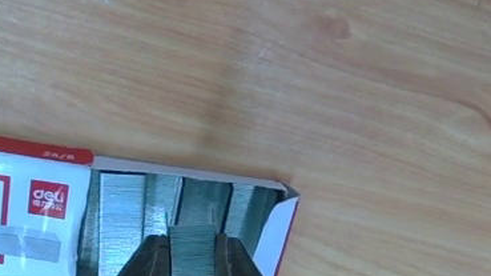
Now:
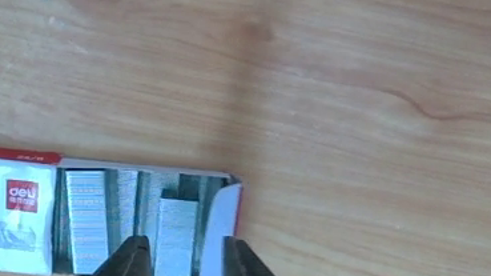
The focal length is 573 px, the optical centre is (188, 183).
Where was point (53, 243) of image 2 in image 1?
[79, 252]
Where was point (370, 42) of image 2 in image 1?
[453, 48]
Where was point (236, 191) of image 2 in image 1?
[291, 206]
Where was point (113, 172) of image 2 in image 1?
[154, 177]
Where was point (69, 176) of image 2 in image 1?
[104, 180]
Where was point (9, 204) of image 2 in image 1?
[32, 208]
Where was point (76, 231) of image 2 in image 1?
[106, 240]
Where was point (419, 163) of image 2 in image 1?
[483, 181]
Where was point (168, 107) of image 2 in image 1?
[221, 105]
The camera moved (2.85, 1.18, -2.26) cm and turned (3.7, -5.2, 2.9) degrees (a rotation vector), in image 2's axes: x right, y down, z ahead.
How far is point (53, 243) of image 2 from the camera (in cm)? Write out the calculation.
In image 1: (79, 252)
Lens distortion: small
Corrected for the turn = (79, 252) rotated by (-3.7, 5.2, -2.9) degrees = (136, 293)
Shift in x = 136 - 53 = 83 px
Pixels from centre = 136 - 188 = -52 px
Depth = (focal length · move right - pixels from centre · move ahead) / shift = (573 · 2.85 - (-52) · (-2.26)) / 83 = (1633.05 - 117.52) / 83 = 1515.53 / 83 = 18.3 cm
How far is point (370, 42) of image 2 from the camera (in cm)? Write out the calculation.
In image 1: (453, 48)
Lens distortion: small
Corrected for the turn = (453, 48) rotated by (-3.7, 5.2, -2.9) degrees = (508, 66)
Shift in x = 508 - 370 = 138 px
Pixels from centre = 508 - 188 = 320 px
Depth = (focal length · move right - pixels from centre · move ahead) / shift = (573 · 2.85 - 320 · (-2.26)) / 138 = (1633.05 - (-723.2)) / 138 = 2356.25 / 138 = 17.1 cm
